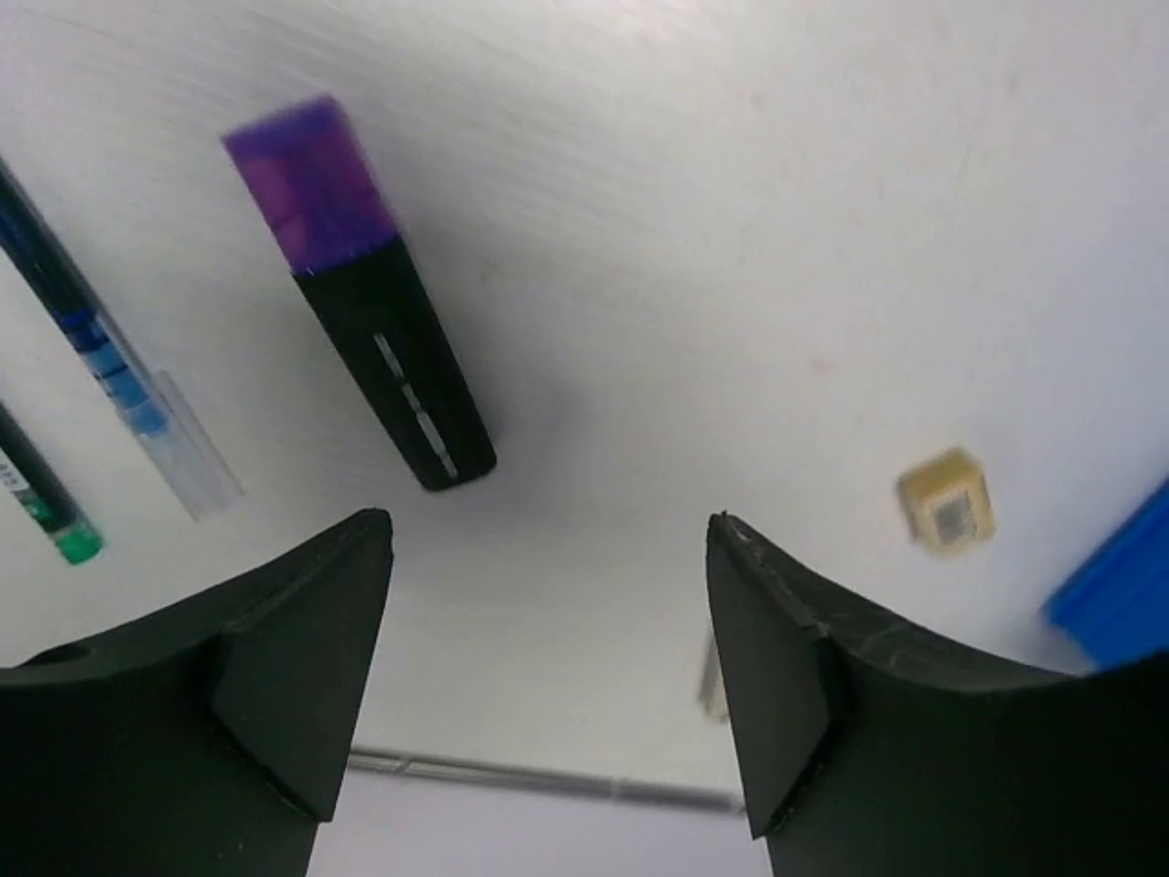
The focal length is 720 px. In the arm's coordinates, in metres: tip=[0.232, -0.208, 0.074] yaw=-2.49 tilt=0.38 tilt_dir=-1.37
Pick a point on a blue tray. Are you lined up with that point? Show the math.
Blue tray: pixel (1115, 603)
Going straight down, the gripper lands at: (514, 385)
Error right in the picture: about 0.218 m
Error up in the picture: about -0.098 m
Picture right, in the arm's axes = (cos(yaw), sin(yaw)) = (cos(-2.49), sin(-2.49)) = (-0.795, -0.606)
Picture up, in the arm's axes = (-sin(yaw), cos(yaw)) = (0.606, -0.795)
Move = error right * picture right + error up * picture up = 0.218 * (-0.795, -0.606) + (-0.098) * (0.606, -0.795) = (-0.233, -0.054) m
Goal = tip + move = (0.232, -0.208) + (-0.233, -0.054) = (-0.001, -0.262) m
Distance to move = sqrt((-0.233)^2 + (-0.054)^2) = 0.239 m
Lined up (within 0.02 m)? 0.239 >= 0.02, so no
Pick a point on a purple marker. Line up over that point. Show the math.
Purple marker: pixel (298, 159)
Going straight down, the gripper lands at: (514, 385)
Error right in the picture: about -0.045 m
Error up in the picture: about 0.065 m
Picture right, in the arm's axes = (cos(yaw), sin(yaw)) = (cos(-2.49), sin(-2.49)) = (-0.795, -0.606)
Picture up, in the arm's axes = (-sin(yaw), cos(yaw)) = (0.606, -0.795)
Move = error right * picture right + error up * picture up = -0.045 * (-0.795, -0.606) + 0.065 * (0.606, -0.795) = (0.075, -0.024) m
Goal = tip + move = (0.232, -0.208) + (0.075, -0.024) = (0.307, -0.232) m
Distance to move = sqrt(0.075^2 + (-0.024)^2) = 0.079 m
Lined up to begin with (within 0.02 m)? 0.079 >= 0.02, so no
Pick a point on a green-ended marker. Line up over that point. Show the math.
Green-ended marker: pixel (79, 534)
Going straight down, the gripper lands at: (514, 385)
Error right in the picture: about -0.130 m
Error up in the picture: about -0.038 m
Picture right, in the arm's axes = (cos(yaw), sin(yaw)) = (cos(-2.49), sin(-2.49)) = (-0.795, -0.606)
Picture up, in the arm's axes = (-sin(yaw), cos(yaw)) = (0.606, -0.795)
Move = error right * picture right + error up * picture up = -0.130 * (-0.795, -0.606) + (-0.038) * (0.606, -0.795) = (0.080, 0.109) m
Goal = tip + move = (0.232, -0.208) + (0.080, 0.109) = (0.312, -0.099) m
Distance to move = sqrt(0.080^2 + 0.109^2) = 0.135 m
Lined up to begin with (within 0.02 m)? 0.135 >= 0.02, so no
